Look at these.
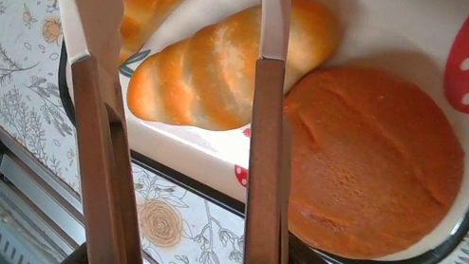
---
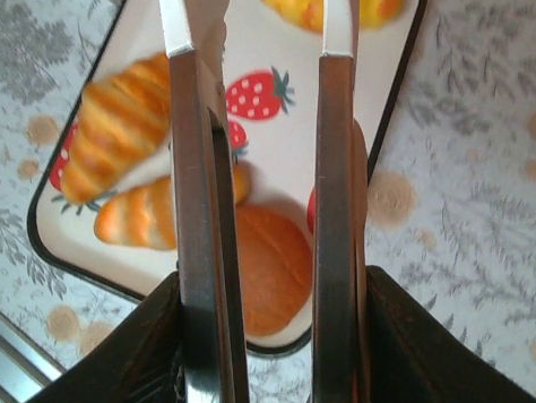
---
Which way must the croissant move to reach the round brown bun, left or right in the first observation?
Right.
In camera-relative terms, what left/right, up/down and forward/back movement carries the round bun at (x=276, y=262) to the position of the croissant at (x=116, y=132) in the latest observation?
Left by 5.0 in, up by 3.6 in, forward by 1.7 in.
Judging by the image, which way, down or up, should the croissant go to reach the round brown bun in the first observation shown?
Down.
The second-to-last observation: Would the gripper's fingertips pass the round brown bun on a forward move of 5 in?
Yes.
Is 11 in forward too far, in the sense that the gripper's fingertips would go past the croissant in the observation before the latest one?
Yes.
